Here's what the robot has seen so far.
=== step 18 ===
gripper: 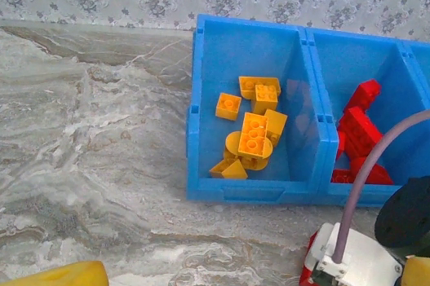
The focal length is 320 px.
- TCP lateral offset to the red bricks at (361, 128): 15 centimetres to the right
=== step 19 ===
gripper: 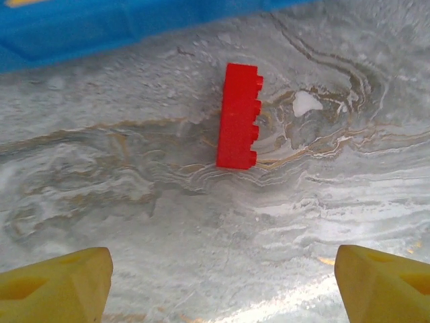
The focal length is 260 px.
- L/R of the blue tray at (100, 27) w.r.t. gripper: left
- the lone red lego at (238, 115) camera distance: 16 centimetres
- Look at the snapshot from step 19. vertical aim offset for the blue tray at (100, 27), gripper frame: 8 centimetres up
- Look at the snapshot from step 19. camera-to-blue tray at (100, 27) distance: 14 centimetres
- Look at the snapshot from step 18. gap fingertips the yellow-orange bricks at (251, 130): 33 centimetres
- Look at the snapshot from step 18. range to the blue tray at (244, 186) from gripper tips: 27 centimetres
